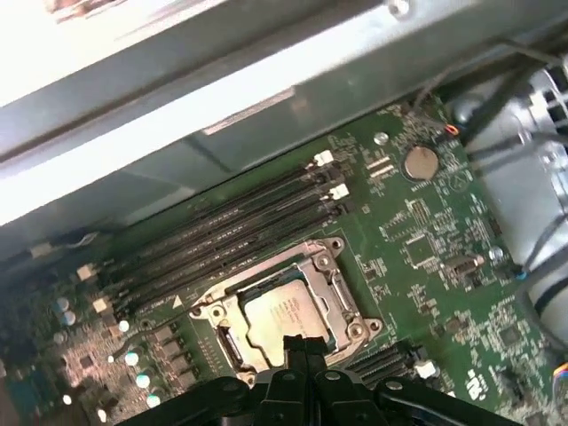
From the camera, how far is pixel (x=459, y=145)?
Around 21.9 cm.
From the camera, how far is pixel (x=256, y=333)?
Around 21.2 cm.
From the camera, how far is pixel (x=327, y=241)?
Around 21.6 cm.
